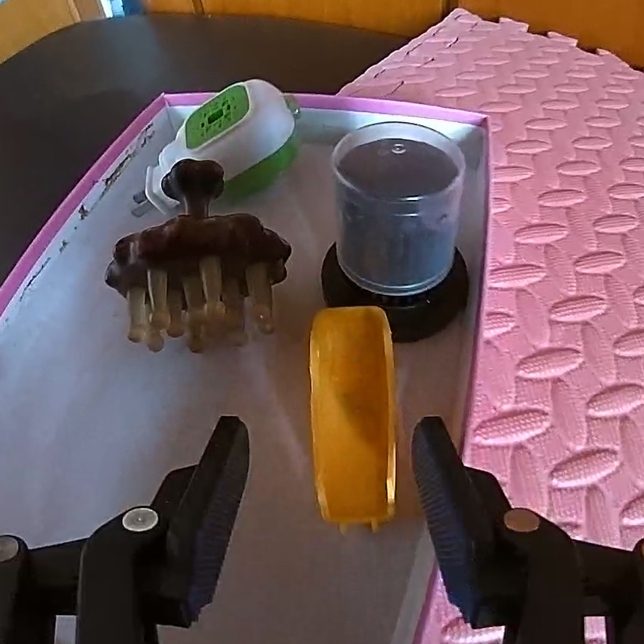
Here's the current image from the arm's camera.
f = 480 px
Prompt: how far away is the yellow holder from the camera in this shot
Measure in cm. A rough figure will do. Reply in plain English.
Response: It's about 15 cm away.

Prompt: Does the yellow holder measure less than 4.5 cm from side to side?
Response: yep

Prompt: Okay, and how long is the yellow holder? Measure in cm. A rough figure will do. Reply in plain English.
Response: 7 cm end to end.

